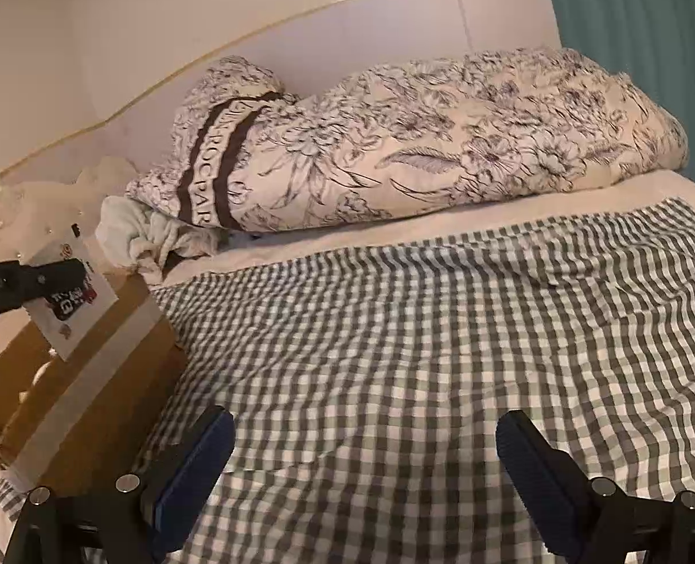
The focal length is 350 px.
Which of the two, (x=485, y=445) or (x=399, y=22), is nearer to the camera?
(x=485, y=445)

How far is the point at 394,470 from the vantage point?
0.744 ft

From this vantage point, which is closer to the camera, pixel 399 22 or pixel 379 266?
pixel 379 266

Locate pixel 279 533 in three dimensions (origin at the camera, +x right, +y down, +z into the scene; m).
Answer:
(-0.051, 0.176, 0.201)

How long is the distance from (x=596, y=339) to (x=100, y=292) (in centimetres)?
47.9

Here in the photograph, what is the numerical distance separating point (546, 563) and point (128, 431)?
0.389m

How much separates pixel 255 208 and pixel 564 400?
0.534 metres

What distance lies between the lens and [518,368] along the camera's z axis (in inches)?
10.50

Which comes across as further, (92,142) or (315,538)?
(92,142)

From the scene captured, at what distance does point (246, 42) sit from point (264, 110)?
0.771 m

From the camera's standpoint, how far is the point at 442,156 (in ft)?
1.707

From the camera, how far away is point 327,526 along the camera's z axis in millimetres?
200

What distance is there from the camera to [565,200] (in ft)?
1.624

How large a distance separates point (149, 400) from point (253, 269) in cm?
30.3

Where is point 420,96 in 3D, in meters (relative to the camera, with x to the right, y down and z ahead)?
(0.149, -0.400, 0.670)

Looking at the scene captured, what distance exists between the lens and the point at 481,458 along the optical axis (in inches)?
8.25

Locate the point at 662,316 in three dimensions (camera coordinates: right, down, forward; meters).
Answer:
(0.298, 0.025, 0.236)

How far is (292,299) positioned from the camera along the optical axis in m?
0.475

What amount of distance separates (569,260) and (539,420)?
22.2cm

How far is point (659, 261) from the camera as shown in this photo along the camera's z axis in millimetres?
294

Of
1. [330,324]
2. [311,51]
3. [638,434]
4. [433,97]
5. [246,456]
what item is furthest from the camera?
[311,51]

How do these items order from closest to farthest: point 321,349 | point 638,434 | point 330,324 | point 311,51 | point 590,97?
1. point 638,434
2. point 321,349
3. point 330,324
4. point 590,97
5. point 311,51

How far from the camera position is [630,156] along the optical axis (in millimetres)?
463
